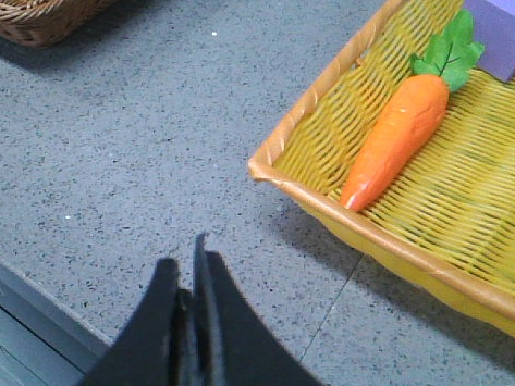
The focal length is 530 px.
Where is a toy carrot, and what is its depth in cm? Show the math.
Location: (413, 114)
Edges: (390, 99), (436, 127)
Span in the image = √((436 − 390)² + (127 − 99)²) = 54 px
Actual span ≈ 3.7 cm
Depth = focal length × actual span ÷ span in the image = 530 × 3.7 ÷ 54 = 36.3 cm
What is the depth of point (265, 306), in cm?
32.4
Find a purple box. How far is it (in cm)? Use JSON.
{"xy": [500, 3], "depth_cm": 40.7}
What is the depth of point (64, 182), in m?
0.393
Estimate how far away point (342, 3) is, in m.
0.546
